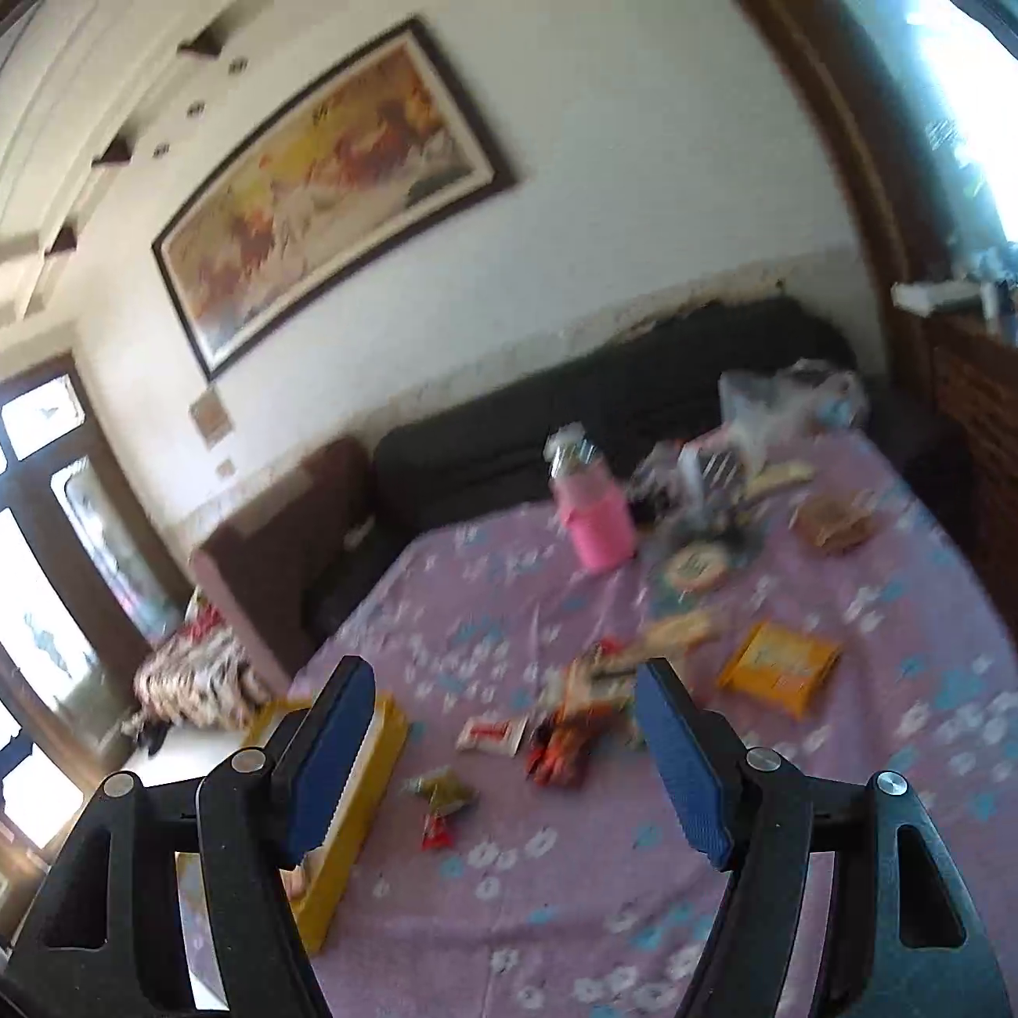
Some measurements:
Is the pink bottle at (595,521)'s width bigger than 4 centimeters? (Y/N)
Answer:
Y
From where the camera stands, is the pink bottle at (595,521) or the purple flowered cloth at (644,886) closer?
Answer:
The purple flowered cloth
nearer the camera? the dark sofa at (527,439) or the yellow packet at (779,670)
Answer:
The yellow packet
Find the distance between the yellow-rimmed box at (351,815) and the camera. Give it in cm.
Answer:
Approximately 38.7 centimeters
